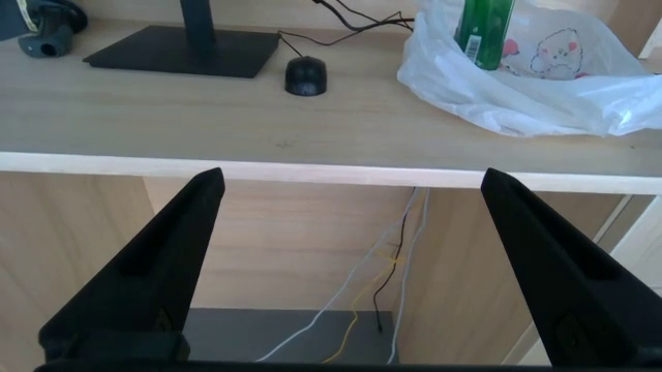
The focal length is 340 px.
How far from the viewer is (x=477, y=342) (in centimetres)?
60.4

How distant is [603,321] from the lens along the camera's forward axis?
0.234ft

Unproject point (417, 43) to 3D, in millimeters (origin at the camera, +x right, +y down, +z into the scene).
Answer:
(103, -174, 383)

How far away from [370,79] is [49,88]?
376mm

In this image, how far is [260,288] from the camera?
1103 mm

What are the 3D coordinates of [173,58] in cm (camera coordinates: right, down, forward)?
(-20.7, -18.4, 44.8)

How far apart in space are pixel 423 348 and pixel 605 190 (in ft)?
2.303

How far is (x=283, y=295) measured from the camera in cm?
112.2

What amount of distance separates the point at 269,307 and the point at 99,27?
931mm

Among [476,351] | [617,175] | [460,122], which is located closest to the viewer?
[617,175]

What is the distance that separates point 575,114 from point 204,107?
13.58 inches

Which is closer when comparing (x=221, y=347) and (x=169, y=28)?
(x=169, y=28)

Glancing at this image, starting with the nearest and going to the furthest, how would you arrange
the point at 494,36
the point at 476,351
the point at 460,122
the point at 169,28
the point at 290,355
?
the point at 460,122, the point at 494,36, the point at 169,28, the point at 476,351, the point at 290,355

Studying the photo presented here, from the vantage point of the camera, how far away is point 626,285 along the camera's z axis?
77 mm

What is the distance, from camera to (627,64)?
0.363 m

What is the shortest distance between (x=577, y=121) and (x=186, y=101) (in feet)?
1.242

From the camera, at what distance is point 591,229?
1.193 feet

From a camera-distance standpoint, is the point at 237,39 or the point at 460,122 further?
the point at 237,39

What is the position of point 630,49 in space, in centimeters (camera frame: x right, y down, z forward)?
(56.1, -27.2, 61.1)

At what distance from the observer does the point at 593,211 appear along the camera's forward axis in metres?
0.359

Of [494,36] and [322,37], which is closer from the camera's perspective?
[494,36]

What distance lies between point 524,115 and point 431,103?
0.093 m

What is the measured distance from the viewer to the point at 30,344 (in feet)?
1.885
